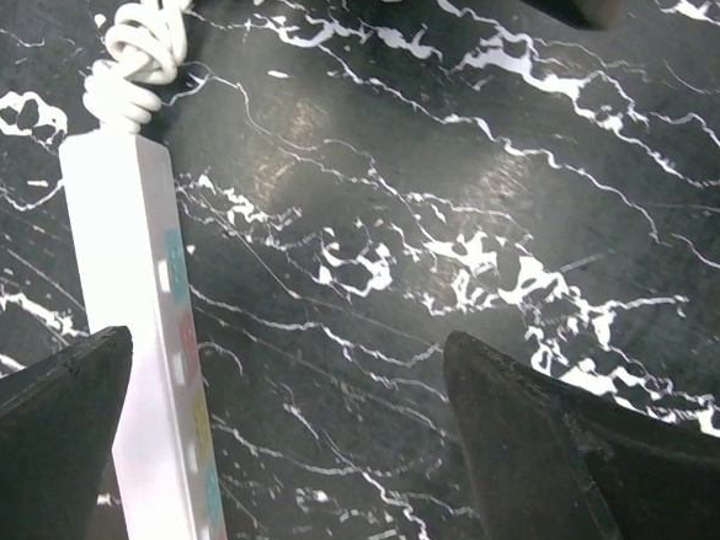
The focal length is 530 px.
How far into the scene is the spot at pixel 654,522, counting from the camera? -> 0.067 m
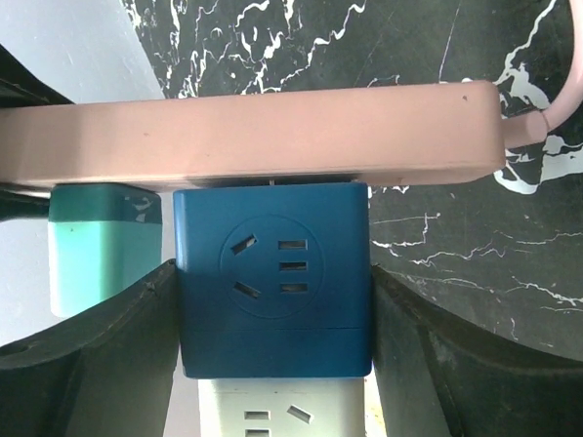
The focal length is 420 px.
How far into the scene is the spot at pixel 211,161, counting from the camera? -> 0.136 m
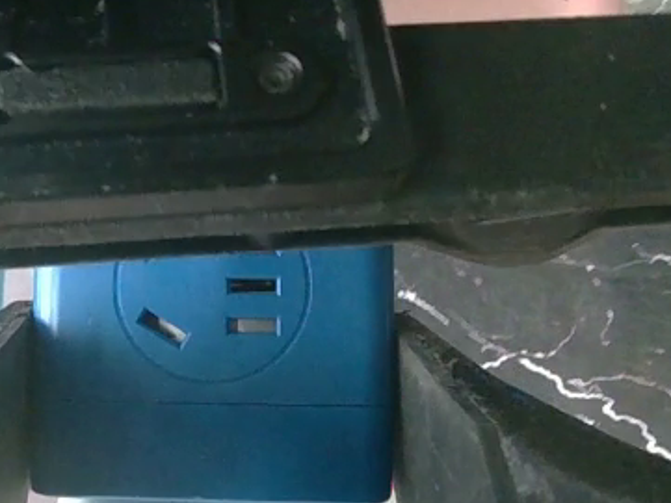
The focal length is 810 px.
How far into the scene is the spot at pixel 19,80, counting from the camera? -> 0.069 m
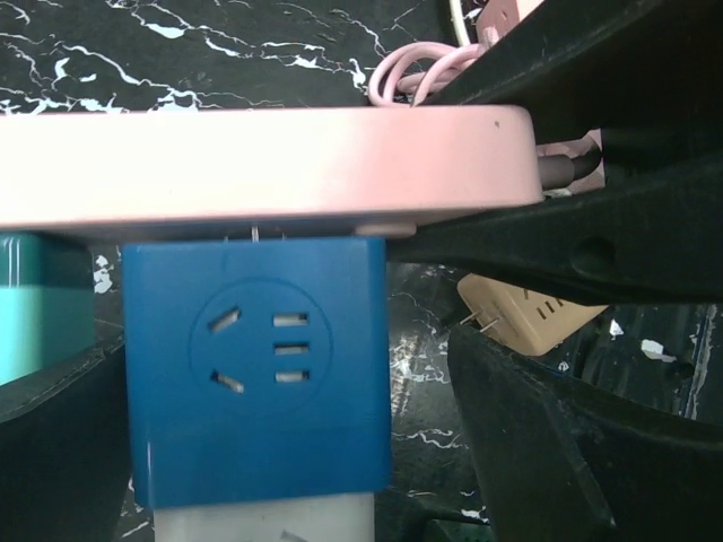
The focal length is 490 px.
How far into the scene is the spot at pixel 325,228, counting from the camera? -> 0.125 m
